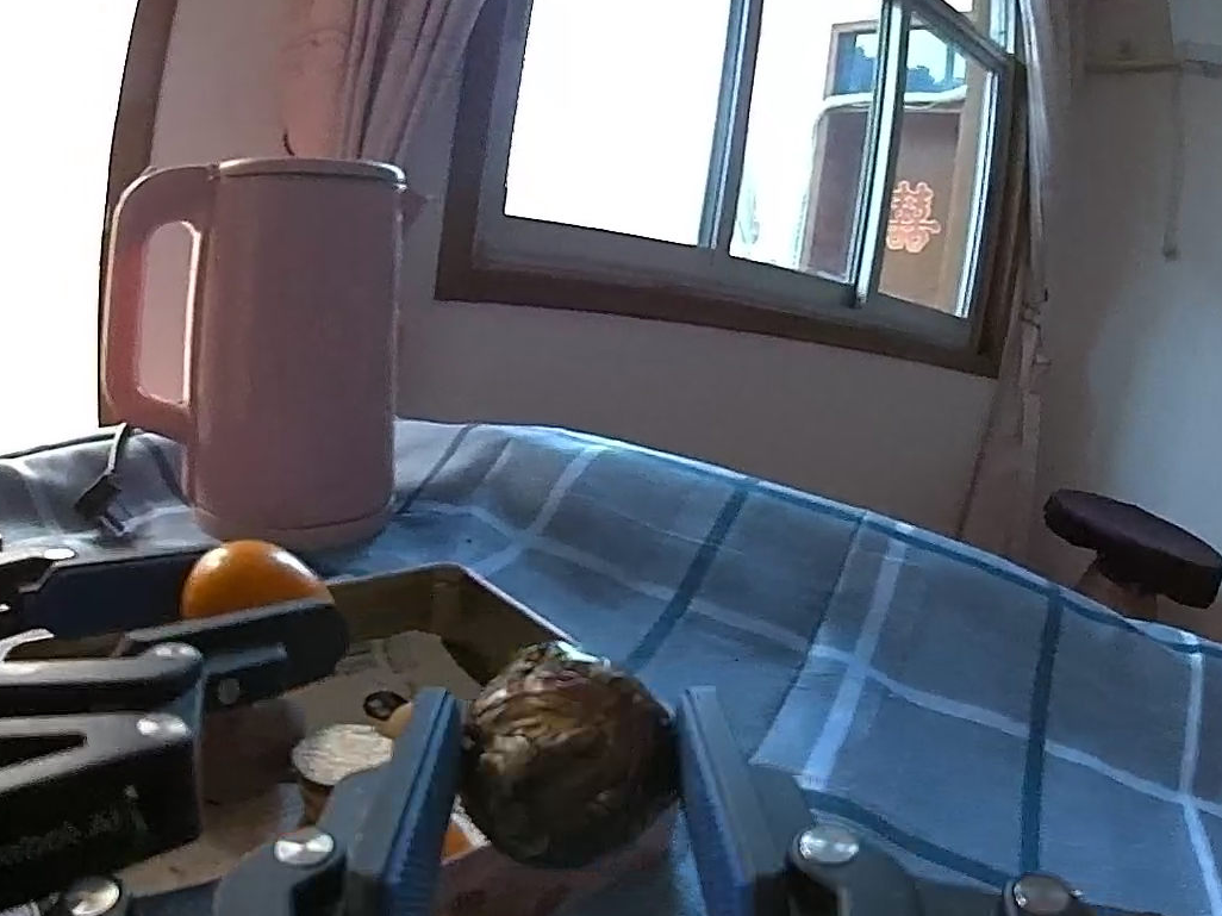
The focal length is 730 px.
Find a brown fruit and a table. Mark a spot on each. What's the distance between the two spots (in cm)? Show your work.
Brown fruit: at (572, 770), depth: about 11.0 cm
Table: at (941, 722), depth: about 30.6 cm
Gap across the image: about 19.0 cm
Depth gap = 30.6 - 11.0 = 19.6 cm
Total distance = sqrt(gap across the image^2 + depth gap^2) = sqrt(19.0^2 + 19.6^2) = 27.3 cm
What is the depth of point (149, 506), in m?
0.432
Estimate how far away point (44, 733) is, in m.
0.078
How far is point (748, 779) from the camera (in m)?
0.093
